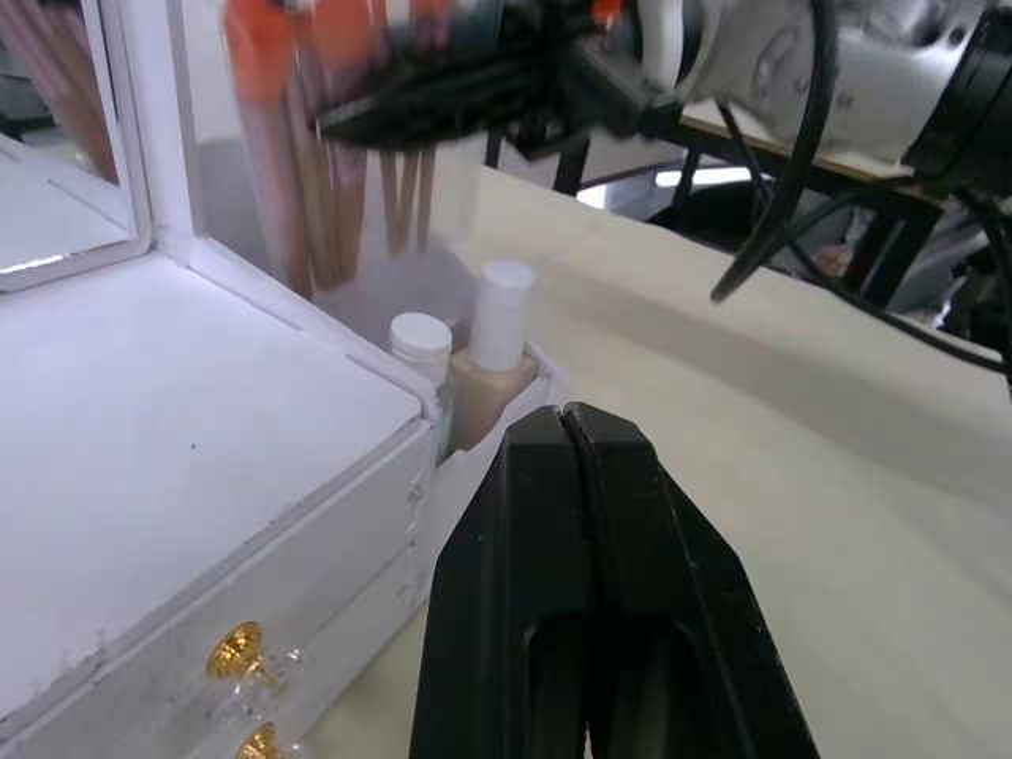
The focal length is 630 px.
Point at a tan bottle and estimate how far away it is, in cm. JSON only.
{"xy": [494, 370], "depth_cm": 27.8}
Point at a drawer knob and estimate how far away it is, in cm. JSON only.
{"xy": [261, 675], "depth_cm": 15.4}
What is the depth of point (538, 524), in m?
0.065
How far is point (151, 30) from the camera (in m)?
0.181
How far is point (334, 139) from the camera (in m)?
0.184
